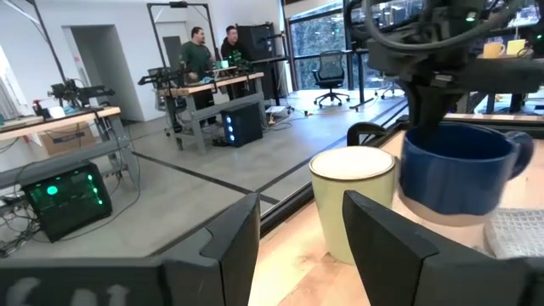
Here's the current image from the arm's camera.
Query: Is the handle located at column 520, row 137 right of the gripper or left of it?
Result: Right
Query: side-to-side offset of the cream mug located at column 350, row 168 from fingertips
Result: Right: 7.0 cm
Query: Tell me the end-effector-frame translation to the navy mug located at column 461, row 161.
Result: Right: 16.7 cm, down: 3.9 cm and forward: 14.6 cm
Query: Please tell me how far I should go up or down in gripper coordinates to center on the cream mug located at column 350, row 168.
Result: Down: 5.8 cm
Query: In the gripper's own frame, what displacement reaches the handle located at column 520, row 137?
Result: Right: 25.1 cm, down: 2.5 cm and forward: 18.3 cm
